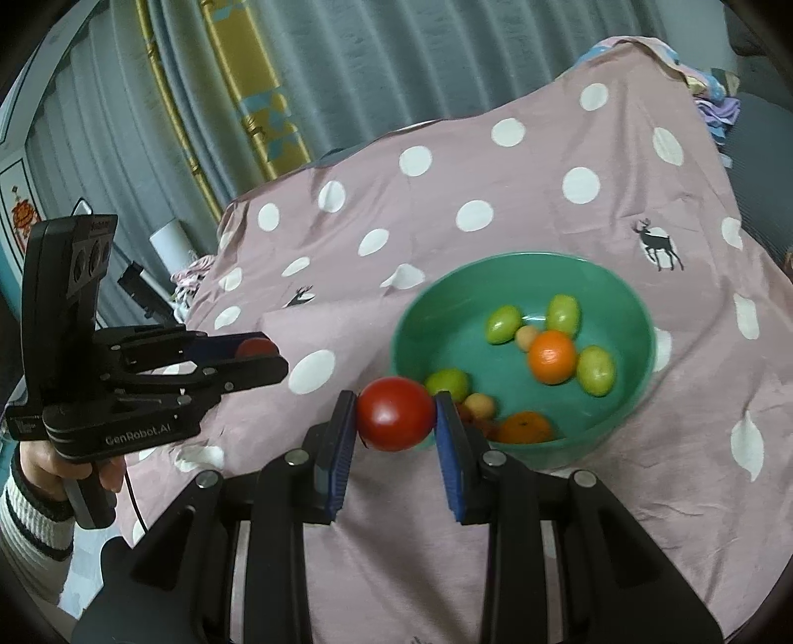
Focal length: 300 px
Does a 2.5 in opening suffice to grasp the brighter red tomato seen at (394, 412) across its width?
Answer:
Yep
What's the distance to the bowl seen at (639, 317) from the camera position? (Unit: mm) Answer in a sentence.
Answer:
Looking through the camera, the bowl seen at (639, 317) is about 175 mm away.
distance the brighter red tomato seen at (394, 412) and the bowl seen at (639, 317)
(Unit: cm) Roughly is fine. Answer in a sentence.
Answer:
The brighter red tomato seen at (394, 412) and the bowl seen at (639, 317) sit about 20 cm from each other.
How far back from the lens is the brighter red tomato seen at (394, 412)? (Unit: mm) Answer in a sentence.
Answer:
Looking through the camera, the brighter red tomato seen at (394, 412) is about 105 mm away.
